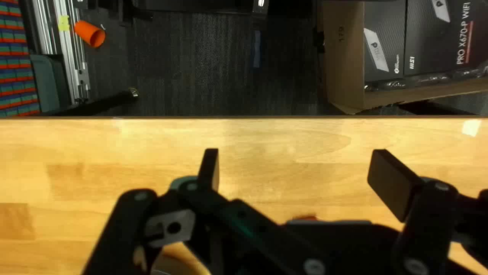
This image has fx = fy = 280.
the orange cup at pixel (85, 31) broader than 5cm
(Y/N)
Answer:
Y
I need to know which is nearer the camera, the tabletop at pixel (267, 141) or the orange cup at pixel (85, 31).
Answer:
Looks like the tabletop.
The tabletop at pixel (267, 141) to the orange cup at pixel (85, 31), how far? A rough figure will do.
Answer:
Just about 95cm.
